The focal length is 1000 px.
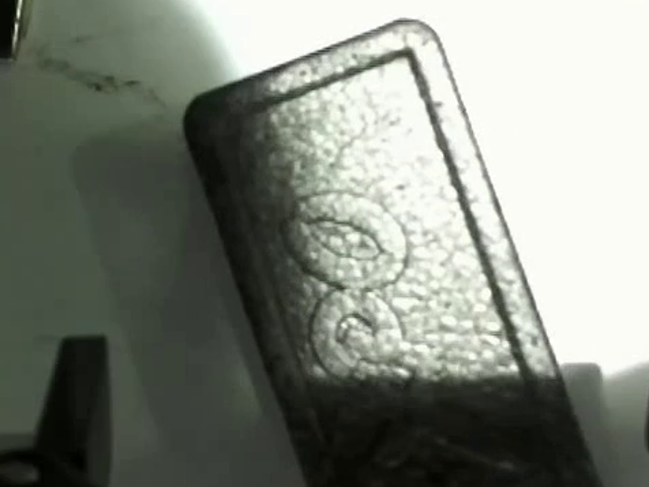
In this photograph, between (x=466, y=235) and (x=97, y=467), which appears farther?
(x=466, y=235)

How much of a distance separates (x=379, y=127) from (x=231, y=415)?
0.230 feet

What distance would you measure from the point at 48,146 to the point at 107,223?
2.3 cm

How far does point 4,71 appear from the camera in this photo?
0.23 metres

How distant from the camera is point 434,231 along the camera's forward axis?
8.03 inches

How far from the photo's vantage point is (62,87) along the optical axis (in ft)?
0.74

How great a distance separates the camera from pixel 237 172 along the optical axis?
0.21 metres

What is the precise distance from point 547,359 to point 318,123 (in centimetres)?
6.5

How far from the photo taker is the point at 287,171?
20.5cm

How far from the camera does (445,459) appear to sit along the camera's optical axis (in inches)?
7.80

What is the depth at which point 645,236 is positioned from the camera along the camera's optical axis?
8.42 inches

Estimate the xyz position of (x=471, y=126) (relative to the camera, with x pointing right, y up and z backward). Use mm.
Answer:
(29, 24, -207)

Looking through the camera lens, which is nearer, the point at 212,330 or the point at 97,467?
the point at 97,467

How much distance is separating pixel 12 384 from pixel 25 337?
0.01 metres

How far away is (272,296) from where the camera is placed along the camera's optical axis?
0.667ft

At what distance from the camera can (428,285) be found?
0.20 m

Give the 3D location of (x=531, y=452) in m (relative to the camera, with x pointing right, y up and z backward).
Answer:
(0.039, -0.040, -0.198)

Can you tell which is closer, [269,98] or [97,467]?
[97,467]

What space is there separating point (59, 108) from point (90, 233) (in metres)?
0.03

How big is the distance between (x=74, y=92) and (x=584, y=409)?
131mm

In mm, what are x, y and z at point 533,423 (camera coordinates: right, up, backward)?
(40, -35, -199)
